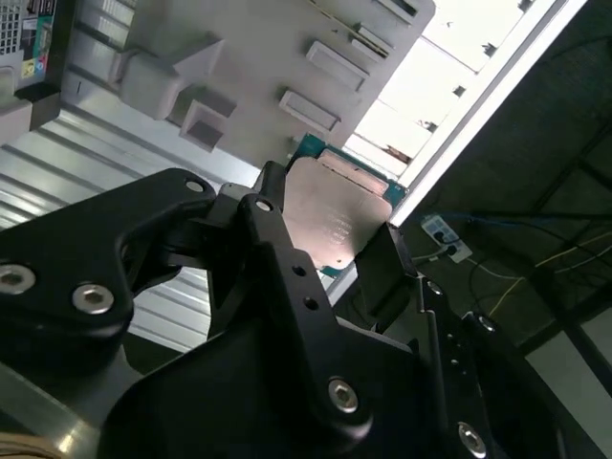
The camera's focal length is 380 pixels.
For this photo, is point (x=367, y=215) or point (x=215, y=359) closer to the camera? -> Point (x=215, y=359)
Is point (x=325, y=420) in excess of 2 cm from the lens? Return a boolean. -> True
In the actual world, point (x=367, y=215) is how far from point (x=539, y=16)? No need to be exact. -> 29 cm
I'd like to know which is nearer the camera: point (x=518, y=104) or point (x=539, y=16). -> Point (x=539, y=16)
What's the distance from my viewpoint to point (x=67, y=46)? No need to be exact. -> 33 cm
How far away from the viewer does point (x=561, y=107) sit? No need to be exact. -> 114 cm
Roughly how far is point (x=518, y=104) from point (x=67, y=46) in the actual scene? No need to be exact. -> 120 cm
